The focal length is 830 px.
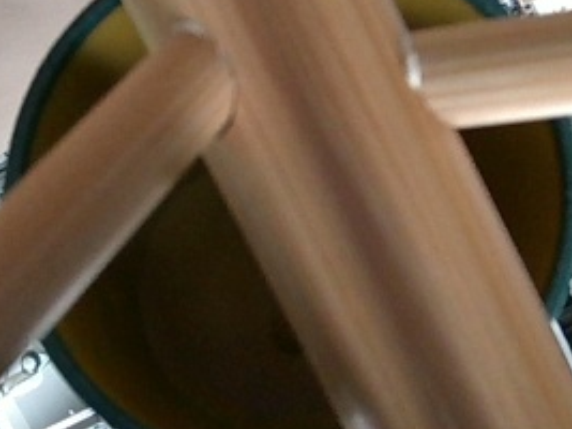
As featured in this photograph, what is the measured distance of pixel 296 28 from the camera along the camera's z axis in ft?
0.255

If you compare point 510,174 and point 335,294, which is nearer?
point 335,294

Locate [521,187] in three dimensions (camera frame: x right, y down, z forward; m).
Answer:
(0.034, -0.004, 0.121)

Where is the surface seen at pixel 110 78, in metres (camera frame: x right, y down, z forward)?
(-0.027, -0.021, 0.128)

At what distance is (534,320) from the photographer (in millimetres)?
83

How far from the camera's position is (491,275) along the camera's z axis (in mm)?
81

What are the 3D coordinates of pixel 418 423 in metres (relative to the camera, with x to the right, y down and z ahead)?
(0.013, 0.020, 0.081)

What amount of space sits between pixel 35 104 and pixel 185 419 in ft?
0.167

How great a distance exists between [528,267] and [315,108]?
52 millimetres

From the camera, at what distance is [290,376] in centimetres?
13.3

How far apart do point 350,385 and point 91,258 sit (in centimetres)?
3.1

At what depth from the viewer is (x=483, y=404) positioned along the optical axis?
0.080m

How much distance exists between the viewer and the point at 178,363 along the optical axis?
0.135m

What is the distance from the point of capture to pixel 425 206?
7.9 cm

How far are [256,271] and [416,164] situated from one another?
0.059 meters

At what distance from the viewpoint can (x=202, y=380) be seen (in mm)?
135

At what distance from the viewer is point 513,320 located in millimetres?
82

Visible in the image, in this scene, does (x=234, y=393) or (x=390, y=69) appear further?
(x=234, y=393)

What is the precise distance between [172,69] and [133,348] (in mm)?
67

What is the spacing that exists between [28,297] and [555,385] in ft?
0.168
